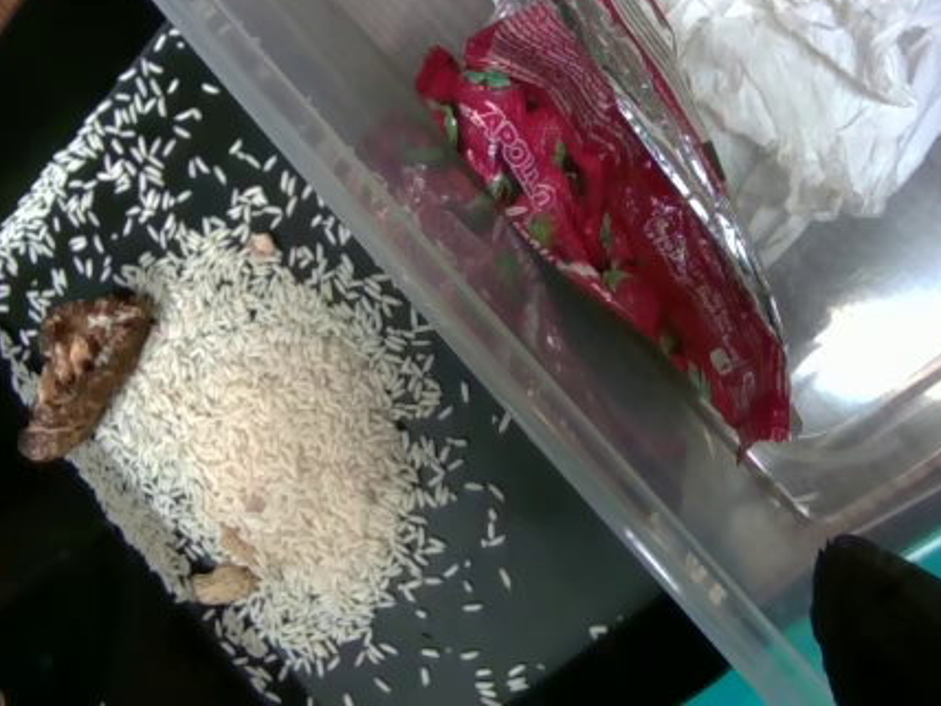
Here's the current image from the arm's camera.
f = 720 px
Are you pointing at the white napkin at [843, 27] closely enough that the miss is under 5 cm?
no
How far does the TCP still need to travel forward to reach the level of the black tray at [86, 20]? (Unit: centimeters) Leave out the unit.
17.3
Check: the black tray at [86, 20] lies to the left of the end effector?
yes
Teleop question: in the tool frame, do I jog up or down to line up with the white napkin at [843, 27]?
up
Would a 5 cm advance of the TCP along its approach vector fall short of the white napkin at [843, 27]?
yes
